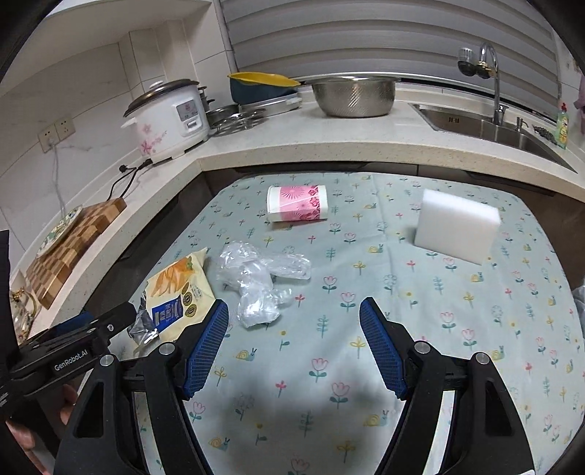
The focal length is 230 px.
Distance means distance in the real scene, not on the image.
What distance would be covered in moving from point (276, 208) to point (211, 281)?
0.134 m

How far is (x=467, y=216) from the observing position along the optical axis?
19.0cm

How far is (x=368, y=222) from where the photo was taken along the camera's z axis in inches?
12.23

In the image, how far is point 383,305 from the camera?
8.35 inches

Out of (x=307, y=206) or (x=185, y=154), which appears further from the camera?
(x=185, y=154)

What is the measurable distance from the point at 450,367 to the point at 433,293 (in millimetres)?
166

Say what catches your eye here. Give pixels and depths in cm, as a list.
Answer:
- white foam block (456, 230): 20.7 cm
- cup (298, 208): 31.1 cm
- rice cooker (168, 117): 47.0 cm
- snack bag (175, 296): 23.9 cm

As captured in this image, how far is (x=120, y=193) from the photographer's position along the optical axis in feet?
1.576

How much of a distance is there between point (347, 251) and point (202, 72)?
44.50 inches

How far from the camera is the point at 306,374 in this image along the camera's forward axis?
17.8cm

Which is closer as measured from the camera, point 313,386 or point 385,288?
point 313,386

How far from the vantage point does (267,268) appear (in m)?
0.237

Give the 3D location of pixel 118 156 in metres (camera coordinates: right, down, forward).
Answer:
(-0.773, -0.395, 0.718)

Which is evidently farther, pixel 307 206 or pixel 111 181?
pixel 111 181

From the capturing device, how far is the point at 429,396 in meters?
0.049

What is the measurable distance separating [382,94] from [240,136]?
0.398 meters

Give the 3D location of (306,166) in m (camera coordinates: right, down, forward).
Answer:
(0.026, -0.164, 0.447)

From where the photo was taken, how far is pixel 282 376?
7.10 inches
